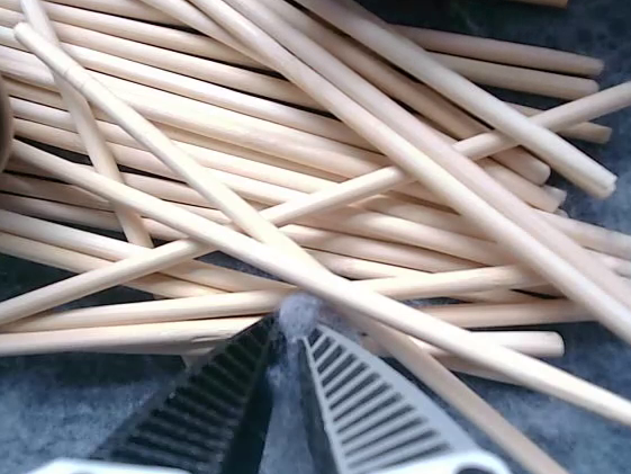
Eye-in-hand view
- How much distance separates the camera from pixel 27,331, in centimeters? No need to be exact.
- About 13 cm
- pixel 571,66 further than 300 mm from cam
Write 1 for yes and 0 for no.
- 0
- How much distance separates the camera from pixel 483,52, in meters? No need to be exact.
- About 0.14 m
